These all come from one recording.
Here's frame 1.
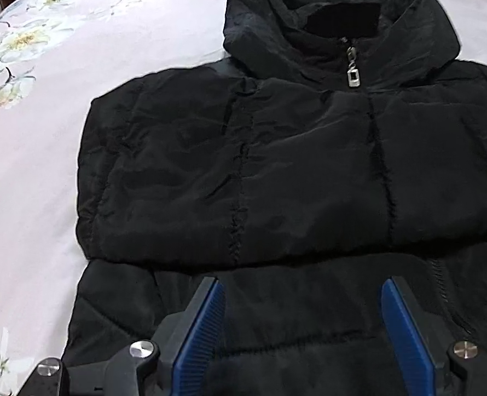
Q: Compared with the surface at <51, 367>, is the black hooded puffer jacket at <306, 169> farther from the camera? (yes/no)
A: Yes
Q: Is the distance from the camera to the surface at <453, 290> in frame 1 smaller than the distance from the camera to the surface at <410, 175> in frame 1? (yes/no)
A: Yes
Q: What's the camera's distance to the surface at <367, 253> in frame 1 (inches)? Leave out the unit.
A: 7.2
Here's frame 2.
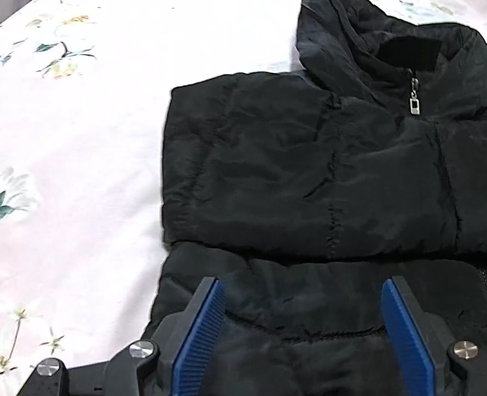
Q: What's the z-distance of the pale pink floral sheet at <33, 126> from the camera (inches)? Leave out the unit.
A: 11.7
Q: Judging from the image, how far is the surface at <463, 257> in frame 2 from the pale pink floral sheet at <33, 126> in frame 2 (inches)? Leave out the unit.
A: 15.9
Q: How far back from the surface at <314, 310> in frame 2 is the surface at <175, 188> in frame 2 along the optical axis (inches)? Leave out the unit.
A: 2.2
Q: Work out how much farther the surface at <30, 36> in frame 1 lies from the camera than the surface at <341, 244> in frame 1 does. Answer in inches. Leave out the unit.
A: 10.1
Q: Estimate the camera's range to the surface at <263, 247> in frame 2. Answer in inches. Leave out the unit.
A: 7.8
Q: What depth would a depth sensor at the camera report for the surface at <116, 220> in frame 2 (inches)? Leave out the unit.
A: 9.4
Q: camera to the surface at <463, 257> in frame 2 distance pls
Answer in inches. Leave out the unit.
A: 7.7
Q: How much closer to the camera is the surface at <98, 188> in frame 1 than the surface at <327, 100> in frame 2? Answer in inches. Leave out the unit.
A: 2.0
